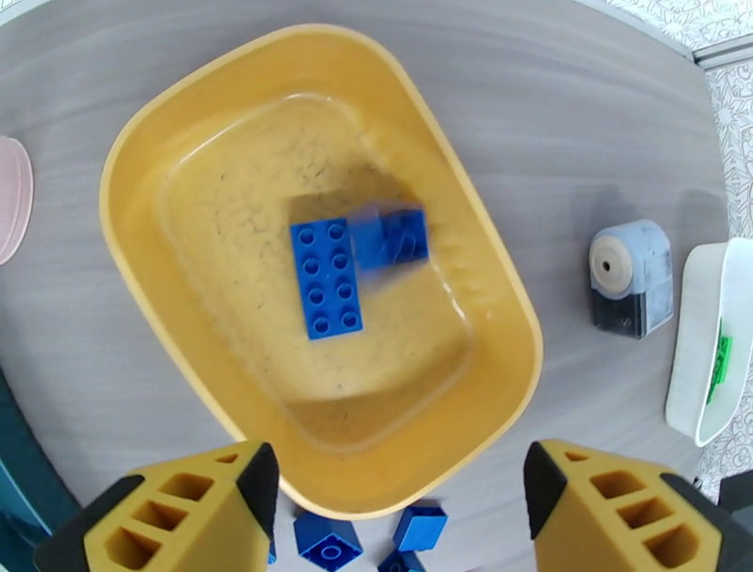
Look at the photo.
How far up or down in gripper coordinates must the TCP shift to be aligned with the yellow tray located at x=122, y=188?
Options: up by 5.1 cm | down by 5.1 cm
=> up by 5.1 cm
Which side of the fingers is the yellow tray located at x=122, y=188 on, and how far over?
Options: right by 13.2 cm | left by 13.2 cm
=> left by 13.2 cm
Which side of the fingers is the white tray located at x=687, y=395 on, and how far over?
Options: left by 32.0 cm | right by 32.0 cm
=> right by 32.0 cm
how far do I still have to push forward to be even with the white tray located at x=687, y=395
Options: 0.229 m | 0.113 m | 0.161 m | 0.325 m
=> 0.161 m
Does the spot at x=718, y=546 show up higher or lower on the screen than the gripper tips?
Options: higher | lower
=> lower
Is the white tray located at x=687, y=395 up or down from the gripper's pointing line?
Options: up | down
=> down
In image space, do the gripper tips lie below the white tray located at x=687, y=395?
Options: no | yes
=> yes
